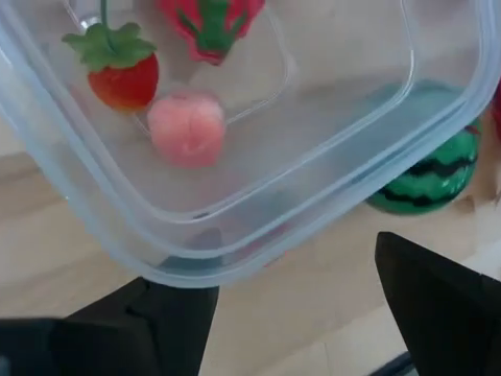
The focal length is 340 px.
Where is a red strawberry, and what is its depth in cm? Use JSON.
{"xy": [118, 57], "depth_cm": 11.4}
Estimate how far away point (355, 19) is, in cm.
17.6
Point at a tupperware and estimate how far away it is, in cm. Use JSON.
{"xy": [336, 120], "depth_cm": 17.9}
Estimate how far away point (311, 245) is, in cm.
18.4
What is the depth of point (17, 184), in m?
0.125
